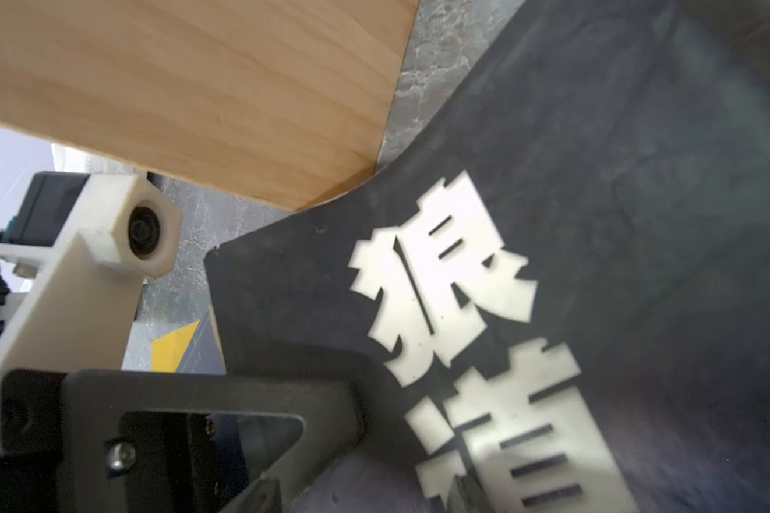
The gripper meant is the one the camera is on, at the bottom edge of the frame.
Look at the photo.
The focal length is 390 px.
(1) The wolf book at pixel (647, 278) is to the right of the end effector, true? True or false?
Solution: True
